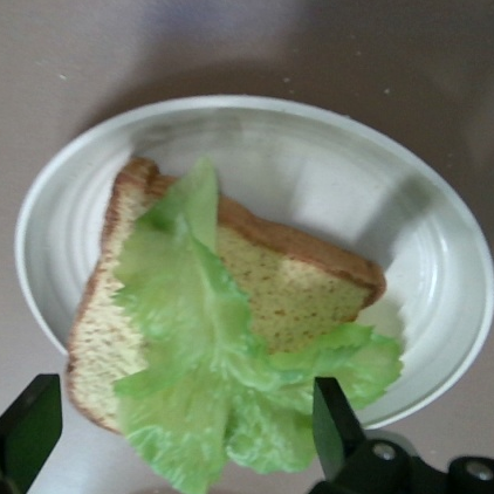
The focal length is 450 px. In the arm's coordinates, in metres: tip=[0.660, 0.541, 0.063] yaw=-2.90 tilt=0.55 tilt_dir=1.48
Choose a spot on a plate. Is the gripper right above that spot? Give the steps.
Plate: at (405, 210)
Where the gripper would land: (204, 343)
Gap right in the picture: about 0.072 m
Gap up in the picture: about 0.048 m
Picture right, in the arm's axes = (cos(yaw), sin(yaw)) = (cos(-2.90), sin(-2.90)) = (-0.971, -0.239)
Picture up, in the arm's axes = (-sin(yaw), cos(yaw)) = (0.239, -0.971)
Move = gap right * picture right + gap up * picture up = 0.072 * (-0.971, -0.239) + 0.048 * (0.239, -0.971) = (-0.058, -0.064) m
Target = tip + move = (0.660, 0.541) + (-0.058, -0.064) = (0.602, 0.477) m
Distance to move = sqrt((-0.058)^2 + (-0.064)^2) = 0.086 m
Lined up (within 0.02 m)? 0.086 >= 0.02, so no
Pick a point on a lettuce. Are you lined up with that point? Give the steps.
Lettuce: at (194, 340)
Where the gripper would land: (204, 343)
Gap right in the picture: about -0.004 m
Gap up in the picture: about 0.001 m
Picture right, in the arm's axes = (cos(yaw), sin(yaw)) = (cos(-2.90), sin(-2.90)) = (-0.971, -0.239)
Picture up, in the arm's axes = (-sin(yaw), cos(yaw)) = (0.239, -0.971)
Move = gap right * picture right + gap up * picture up = -0.004 * (-0.971, -0.239) + 0.001 * (0.239, -0.971) = (0.004, 0.000) m
Target = tip + move = (0.660, 0.541) + (0.004, 0.000) = (0.664, 0.541) m
Distance to move = sqrt(0.004^2 + 0.000^2) = 0.004 m
Lined up (within 0.02 m)? 0.004 < 0.02, so yes
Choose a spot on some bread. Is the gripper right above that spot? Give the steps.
Bread: at (300, 287)
Where the gripper would land: (204, 343)
Gap right in the picture: about 0.036 m
Gap up in the picture: about 0.016 m
Picture right, in the arm's axes = (cos(yaw), sin(yaw)) = (cos(-2.90), sin(-2.90)) = (-0.971, -0.239)
Picture up, in the arm's axes = (-sin(yaw), cos(yaw)) = (0.239, -0.971)
Move = gap right * picture right + gap up * picture up = 0.036 * (-0.971, -0.239) + 0.016 * (0.239, -0.971) = (-0.031, -0.024) m
Target = tip + move = (0.660, 0.541) + (-0.031, -0.024) = (0.629, 0.517) m
Distance to move = sqrt((-0.031)^2 + (-0.024)^2) = 0.039 m
Lined up (within 0.02 m)? 0.039 >= 0.02, so no
